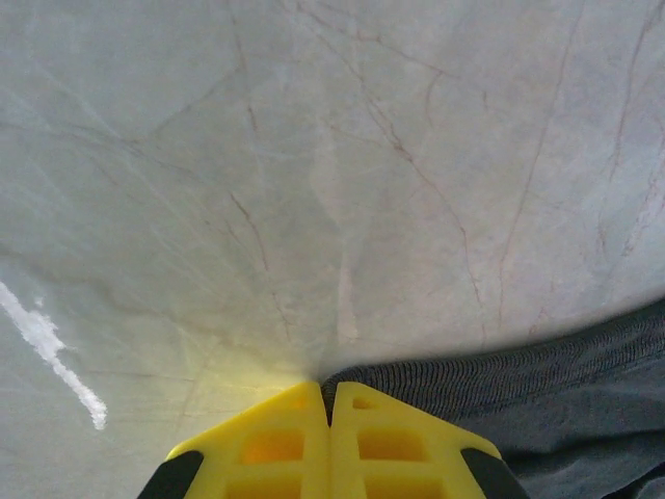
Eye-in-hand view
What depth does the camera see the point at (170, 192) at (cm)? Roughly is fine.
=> The depth is 6 cm.
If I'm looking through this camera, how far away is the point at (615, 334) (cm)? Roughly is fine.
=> The camera is 12 cm from the point at (615, 334).
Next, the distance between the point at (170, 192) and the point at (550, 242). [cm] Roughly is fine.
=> Somewhere around 8 cm.
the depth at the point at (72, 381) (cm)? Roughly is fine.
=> 7 cm or so.
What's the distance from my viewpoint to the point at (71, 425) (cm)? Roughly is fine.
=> I'd estimate 8 cm.
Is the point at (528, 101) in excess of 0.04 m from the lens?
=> yes
